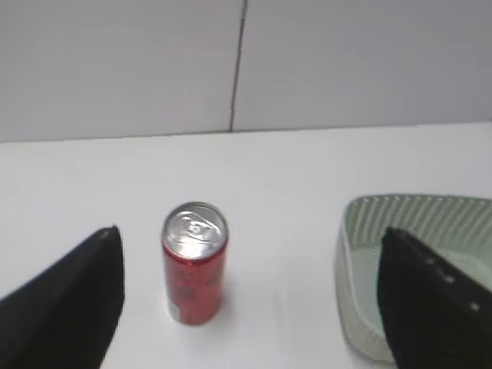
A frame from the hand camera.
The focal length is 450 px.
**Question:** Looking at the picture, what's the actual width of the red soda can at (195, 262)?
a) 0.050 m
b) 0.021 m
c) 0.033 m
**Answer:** a) 0.050 m

